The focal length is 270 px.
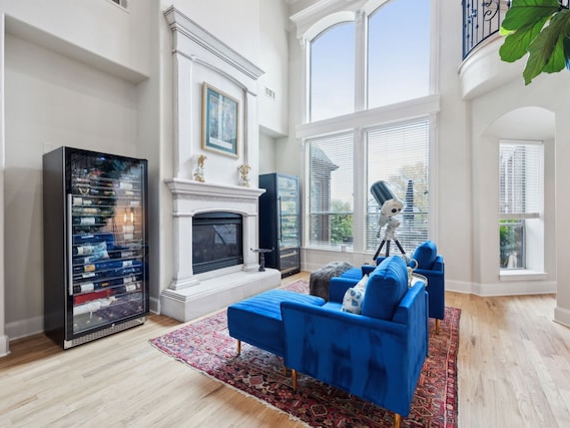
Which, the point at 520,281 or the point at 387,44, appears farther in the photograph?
the point at 387,44

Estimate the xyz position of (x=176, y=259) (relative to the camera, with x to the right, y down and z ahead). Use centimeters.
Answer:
(-133, 55, 331)

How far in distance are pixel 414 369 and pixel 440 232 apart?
3.33 m

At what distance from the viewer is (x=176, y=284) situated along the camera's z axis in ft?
10.6

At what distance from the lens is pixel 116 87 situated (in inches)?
130

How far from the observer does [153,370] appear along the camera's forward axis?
208 cm

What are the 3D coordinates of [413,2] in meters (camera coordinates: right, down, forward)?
(2.19, -3.62, 4.72)

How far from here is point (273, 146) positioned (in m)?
6.16

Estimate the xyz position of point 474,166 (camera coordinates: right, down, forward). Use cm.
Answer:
(279, -70, 410)

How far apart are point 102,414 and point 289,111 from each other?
570 cm

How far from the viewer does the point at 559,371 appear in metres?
2.10

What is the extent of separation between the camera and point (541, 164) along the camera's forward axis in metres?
4.30

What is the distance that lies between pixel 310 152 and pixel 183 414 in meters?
5.01

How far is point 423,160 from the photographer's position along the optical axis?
14.9ft

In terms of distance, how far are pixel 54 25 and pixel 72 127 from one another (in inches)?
37.4

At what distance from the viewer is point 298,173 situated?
5.85 meters

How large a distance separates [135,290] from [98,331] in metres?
0.50

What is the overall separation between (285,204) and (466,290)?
3.18 m

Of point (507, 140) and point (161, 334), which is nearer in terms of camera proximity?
point (161, 334)

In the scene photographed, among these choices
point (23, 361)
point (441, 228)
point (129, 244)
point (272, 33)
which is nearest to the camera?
point (23, 361)

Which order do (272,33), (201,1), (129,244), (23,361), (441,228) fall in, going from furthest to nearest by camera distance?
(272,33)
(441,228)
(201,1)
(129,244)
(23,361)

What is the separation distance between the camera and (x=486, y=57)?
3.51m

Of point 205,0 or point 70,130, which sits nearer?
point 70,130
